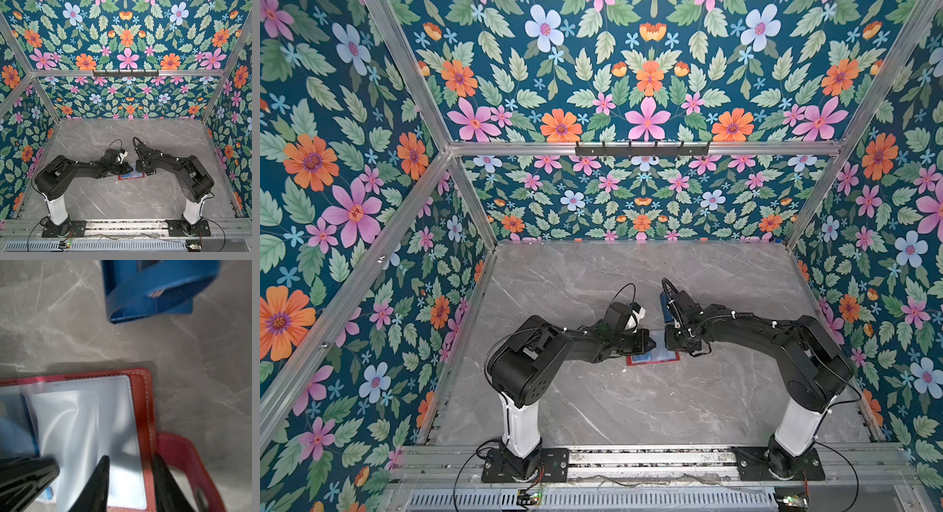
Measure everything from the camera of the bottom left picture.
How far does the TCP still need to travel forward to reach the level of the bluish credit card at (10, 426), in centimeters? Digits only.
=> 2.9
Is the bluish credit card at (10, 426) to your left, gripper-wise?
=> Yes
